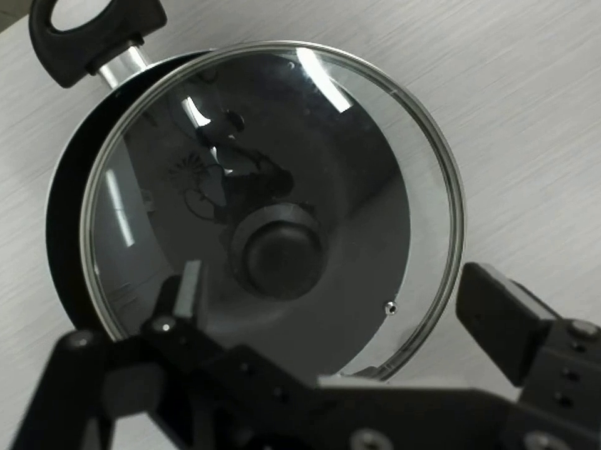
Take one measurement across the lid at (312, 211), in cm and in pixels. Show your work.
True span: about 23.3 cm
Edges: (95, 165), (462, 243)
Span in the image = sqrt((462 - 95)^2 + (243 - 165)^2) = 375 px
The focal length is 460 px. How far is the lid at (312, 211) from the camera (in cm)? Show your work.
Distance = focal length * true span / span in the image = 460 * 23.3 / 375 = 28.6 cm
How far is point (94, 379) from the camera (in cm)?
9.5
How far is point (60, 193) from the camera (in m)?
0.301
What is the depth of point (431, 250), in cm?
42.5
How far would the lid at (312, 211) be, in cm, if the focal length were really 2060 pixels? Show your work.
Distance = focal length * true span / span in the image = 2060 * 23.3 / 375 = 128.0 cm
